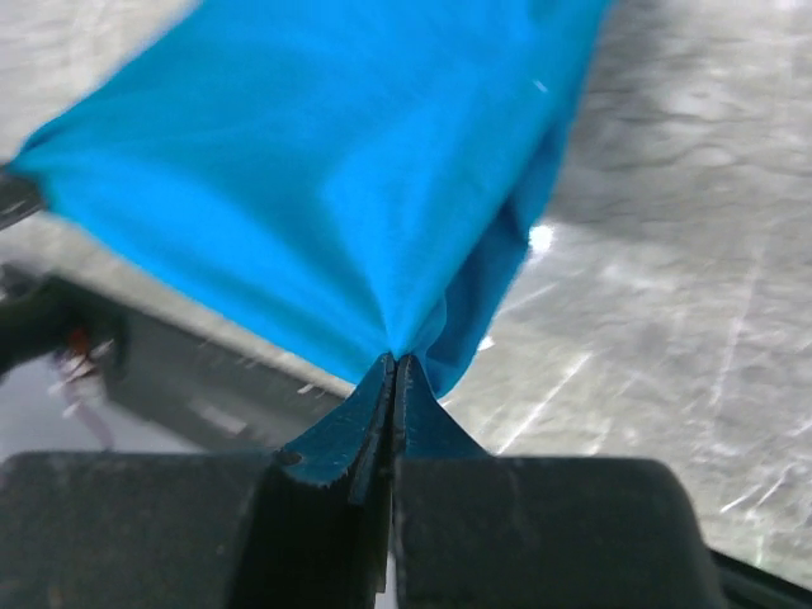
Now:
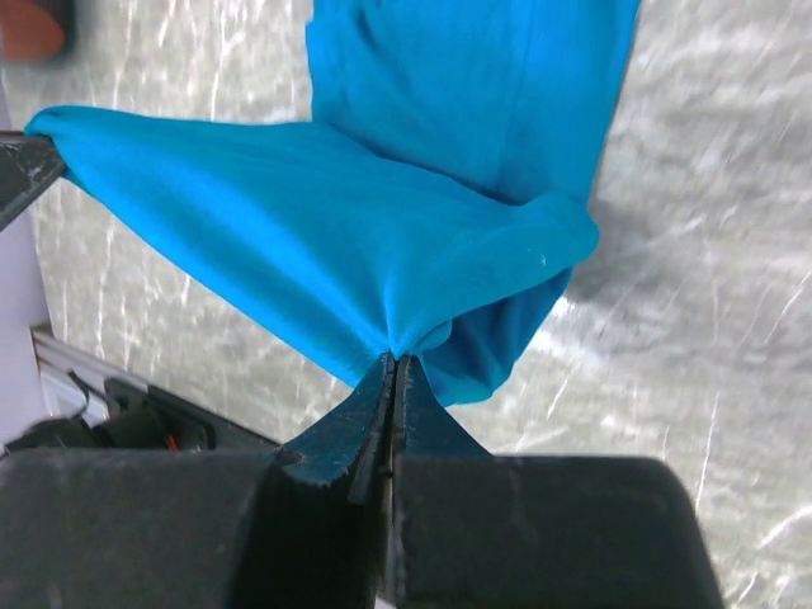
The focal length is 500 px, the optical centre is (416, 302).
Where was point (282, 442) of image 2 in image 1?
[202, 330]
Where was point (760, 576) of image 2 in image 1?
[792, 471]
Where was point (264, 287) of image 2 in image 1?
moved
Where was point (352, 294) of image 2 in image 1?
moved
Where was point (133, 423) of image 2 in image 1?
[26, 310]
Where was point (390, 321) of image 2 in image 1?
moved
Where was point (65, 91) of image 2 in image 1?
out of view
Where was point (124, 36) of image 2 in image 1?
out of view
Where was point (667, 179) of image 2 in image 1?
out of view
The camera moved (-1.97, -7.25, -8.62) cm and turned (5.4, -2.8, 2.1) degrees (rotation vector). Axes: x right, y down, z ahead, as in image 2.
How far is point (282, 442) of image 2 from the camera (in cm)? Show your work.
Match in image 1: (202, 330)
Lens distortion: small
Without the rotation = (202, 330) rotated by (-5.4, 2.8, -2.1) degrees = (230, 384)
Disparity in y = 384 - 442 = -58 px
Pixels from centre = 384 - 302 = 82 px
Depth = (focal length · move down - pixels from centre · move ahead) / disparity = (500 · (-7.25) - 82 · (-8.62)) / (-58) = (-3625 - (-706.84)) / (-58) = -2918.16 / (-58) = 50.3 cm
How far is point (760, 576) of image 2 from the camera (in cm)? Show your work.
Match in image 1: (792, 471)
Lens distortion: small
Without the rotation = (792, 471) rotated by (-5.4, 2.8, -2.1) degrees = (854, 518)
Disparity in x = 854 - 760 = 94 px
Pixels from centre = 854 - 416 = 438 px
Depth = (focal length · move right - pixels from centre · move ahead) / disparity = (500 · (-1.97) - 438 · (-8.62)) / 94 = (-985 - (-3775.56)) / 94 = 2790.56 / 94 = 29.7 cm
